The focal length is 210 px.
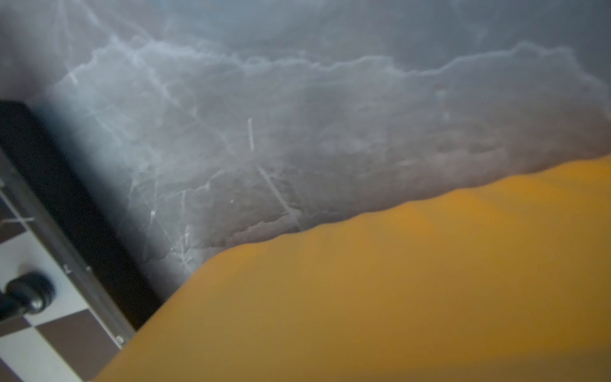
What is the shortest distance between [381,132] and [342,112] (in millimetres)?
15

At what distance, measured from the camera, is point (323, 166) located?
81 mm

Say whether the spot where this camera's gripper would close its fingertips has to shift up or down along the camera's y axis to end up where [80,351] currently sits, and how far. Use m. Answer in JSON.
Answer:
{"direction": "down", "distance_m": 0.020}

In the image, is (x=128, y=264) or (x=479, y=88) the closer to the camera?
(x=479, y=88)

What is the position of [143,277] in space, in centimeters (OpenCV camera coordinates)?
(-7.6, 4.2, 10.5)

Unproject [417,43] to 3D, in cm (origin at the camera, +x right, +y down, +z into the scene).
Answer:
(3.7, -4.1, 6.6)

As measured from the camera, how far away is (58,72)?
3.18 inches

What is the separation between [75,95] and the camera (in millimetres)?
83

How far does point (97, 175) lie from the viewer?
0.092m

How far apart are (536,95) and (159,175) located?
136mm

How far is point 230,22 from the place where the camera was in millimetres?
70

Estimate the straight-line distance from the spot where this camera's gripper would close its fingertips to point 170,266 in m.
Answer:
0.062

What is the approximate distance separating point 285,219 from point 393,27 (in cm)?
7.2

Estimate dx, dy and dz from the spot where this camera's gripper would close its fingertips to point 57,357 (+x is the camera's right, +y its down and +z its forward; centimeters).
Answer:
(-11.2, 2.5, 0.6)

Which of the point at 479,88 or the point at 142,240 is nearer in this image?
the point at 479,88

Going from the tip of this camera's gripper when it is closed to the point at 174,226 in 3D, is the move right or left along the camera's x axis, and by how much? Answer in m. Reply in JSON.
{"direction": "left", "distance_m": 0.054}

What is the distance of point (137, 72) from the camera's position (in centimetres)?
7.8

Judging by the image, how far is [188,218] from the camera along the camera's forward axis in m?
0.093

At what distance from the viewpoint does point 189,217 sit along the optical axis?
9.3cm

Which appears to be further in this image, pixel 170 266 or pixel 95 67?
pixel 170 266

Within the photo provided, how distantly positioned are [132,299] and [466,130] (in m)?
0.143

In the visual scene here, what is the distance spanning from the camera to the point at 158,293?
0.353 ft

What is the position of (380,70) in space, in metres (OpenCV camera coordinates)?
(0.027, -0.035, 0.069)

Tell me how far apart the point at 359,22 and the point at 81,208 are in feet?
0.401

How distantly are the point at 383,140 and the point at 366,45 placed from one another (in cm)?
2.9
